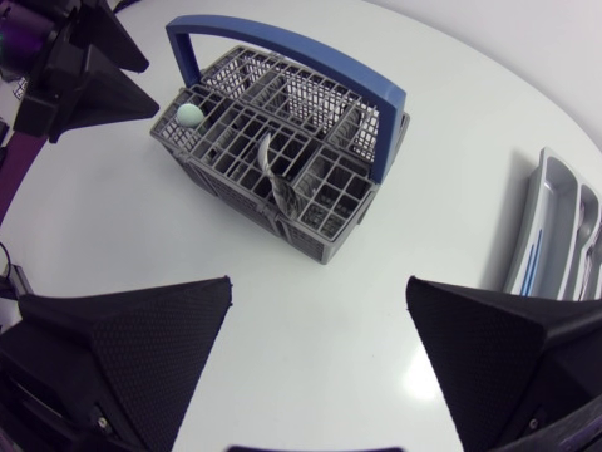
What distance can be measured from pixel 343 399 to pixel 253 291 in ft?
0.53

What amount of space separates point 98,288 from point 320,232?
0.34 m

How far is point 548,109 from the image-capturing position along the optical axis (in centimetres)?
38.9

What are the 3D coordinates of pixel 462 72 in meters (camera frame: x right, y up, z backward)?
(0.297, 0.286, -0.413)

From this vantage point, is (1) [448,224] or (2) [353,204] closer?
(2) [353,204]

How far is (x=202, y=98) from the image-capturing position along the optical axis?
259mm

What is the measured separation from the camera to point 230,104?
263 mm

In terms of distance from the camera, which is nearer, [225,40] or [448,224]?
[448,224]

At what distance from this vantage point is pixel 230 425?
0.27 meters

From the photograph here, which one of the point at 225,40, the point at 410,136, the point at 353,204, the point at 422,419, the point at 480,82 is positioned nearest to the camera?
the point at 353,204

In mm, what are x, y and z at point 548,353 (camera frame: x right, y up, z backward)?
(43, -24, -33)

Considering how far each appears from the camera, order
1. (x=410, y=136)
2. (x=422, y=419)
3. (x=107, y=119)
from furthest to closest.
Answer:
1. (x=410, y=136)
2. (x=422, y=419)
3. (x=107, y=119)

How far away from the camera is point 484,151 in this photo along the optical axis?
1.189 feet

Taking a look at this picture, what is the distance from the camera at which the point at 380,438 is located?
26.0 cm

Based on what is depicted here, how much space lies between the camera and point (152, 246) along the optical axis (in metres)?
0.34

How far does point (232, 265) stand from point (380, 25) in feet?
1.71

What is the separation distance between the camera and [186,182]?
0.37 meters

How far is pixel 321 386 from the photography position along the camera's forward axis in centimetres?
28.6

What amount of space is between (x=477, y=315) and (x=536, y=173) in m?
0.41

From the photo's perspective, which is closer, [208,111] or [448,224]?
[208,111]

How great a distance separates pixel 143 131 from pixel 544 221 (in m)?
0.66

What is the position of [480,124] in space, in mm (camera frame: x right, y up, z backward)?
(292, 163, -377)

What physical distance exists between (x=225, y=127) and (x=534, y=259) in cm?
43.5
